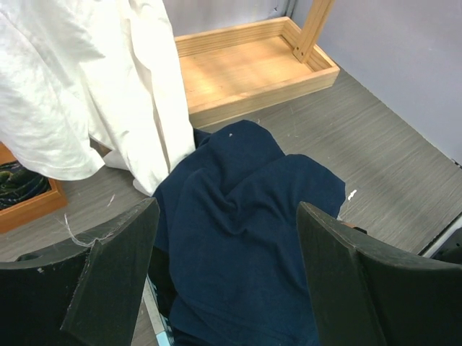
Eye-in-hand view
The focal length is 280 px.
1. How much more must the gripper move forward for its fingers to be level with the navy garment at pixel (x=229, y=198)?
Roughly 9.4 centimetres
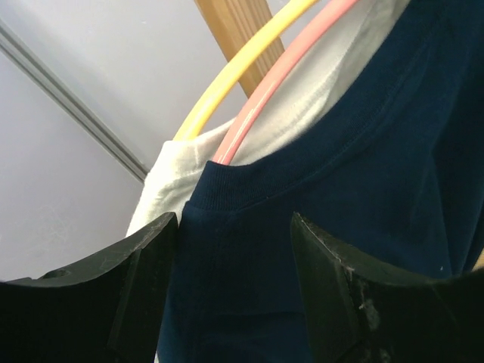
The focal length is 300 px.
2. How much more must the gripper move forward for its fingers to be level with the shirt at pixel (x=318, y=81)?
Roughly 6.3 centimetres
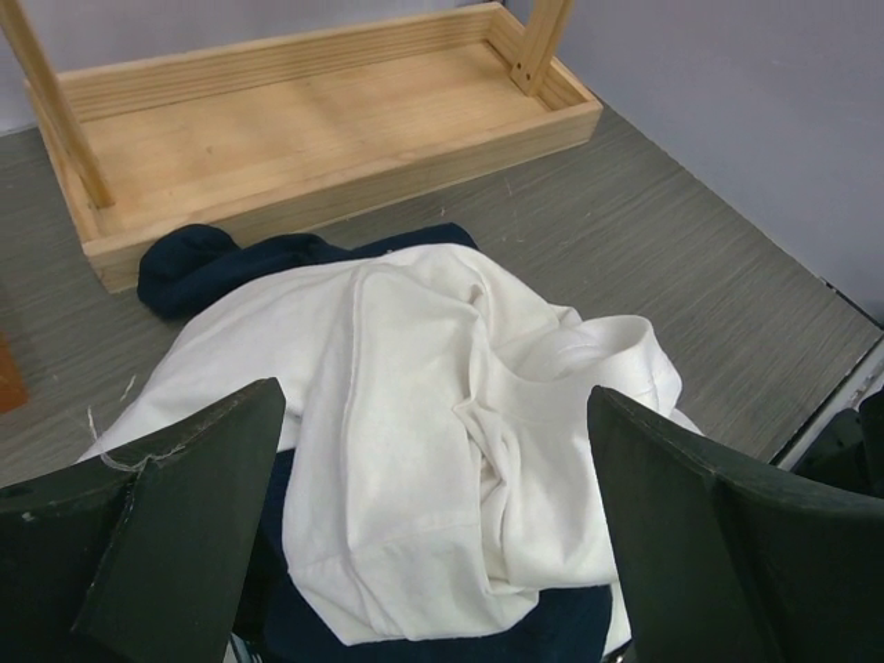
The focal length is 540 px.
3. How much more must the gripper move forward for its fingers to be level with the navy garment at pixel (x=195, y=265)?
Roughly 23.8 centimetres
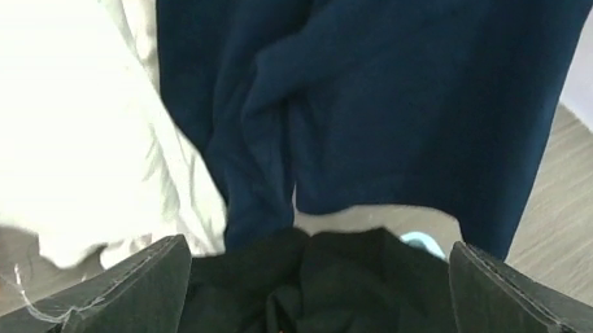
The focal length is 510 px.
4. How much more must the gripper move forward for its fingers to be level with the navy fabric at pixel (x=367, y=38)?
Roughly 14.7 centimetres
